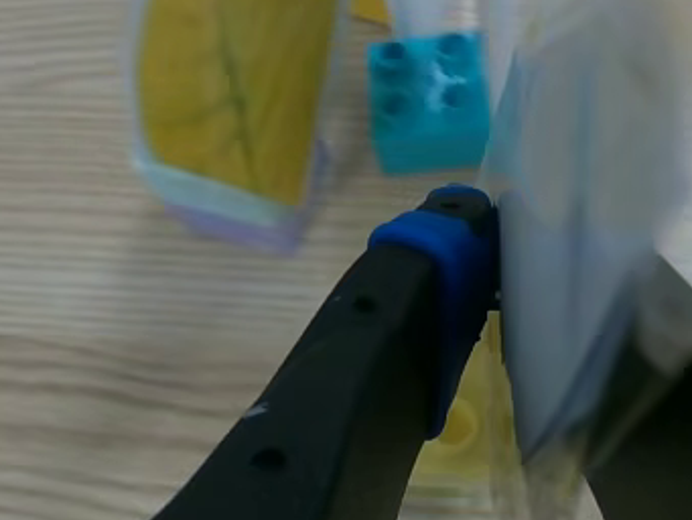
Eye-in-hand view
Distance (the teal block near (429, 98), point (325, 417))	14.2 centimeters.
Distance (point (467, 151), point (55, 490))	13.4 centimeters.
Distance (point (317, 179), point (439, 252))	11.7 centimeters.
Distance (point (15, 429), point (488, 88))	15.1 centimeters.
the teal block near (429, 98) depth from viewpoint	20.6 centimeters.
